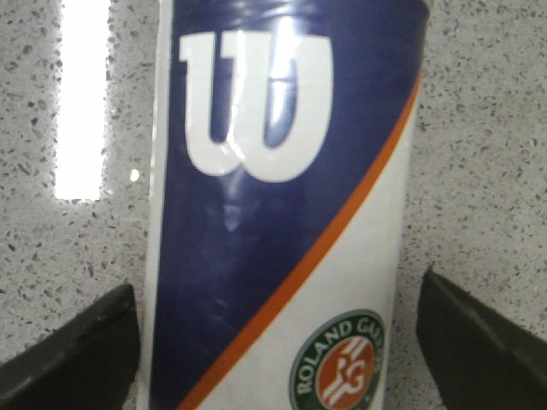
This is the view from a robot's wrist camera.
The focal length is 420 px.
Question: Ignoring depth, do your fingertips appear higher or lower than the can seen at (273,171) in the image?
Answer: The fingertips are lower in the image.

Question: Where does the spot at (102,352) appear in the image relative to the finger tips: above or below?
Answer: In the image, the spot at (102,352) is below the finger tips.

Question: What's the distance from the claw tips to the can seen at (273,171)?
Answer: 51 millimetres, roughly.

